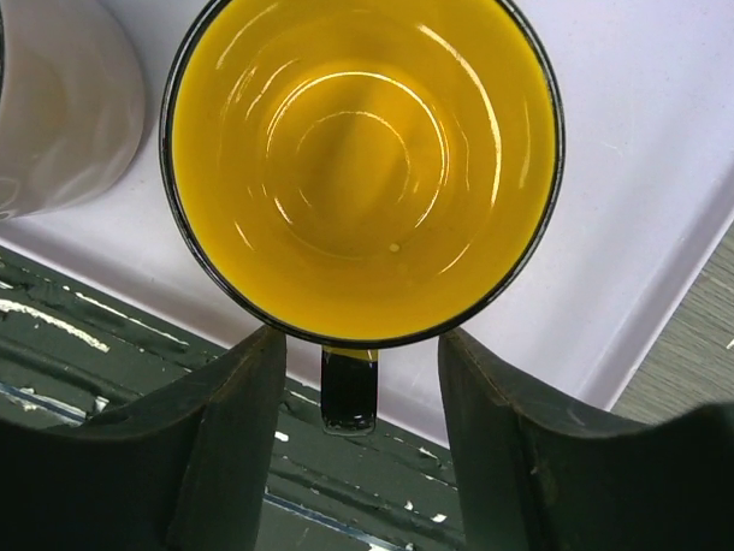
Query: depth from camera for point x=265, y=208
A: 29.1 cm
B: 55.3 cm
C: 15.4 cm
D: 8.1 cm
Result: C
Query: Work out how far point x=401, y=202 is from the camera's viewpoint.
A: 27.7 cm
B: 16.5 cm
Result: B
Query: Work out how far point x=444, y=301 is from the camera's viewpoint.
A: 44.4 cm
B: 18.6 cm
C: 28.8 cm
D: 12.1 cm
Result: D
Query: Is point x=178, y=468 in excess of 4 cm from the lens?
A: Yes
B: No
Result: A
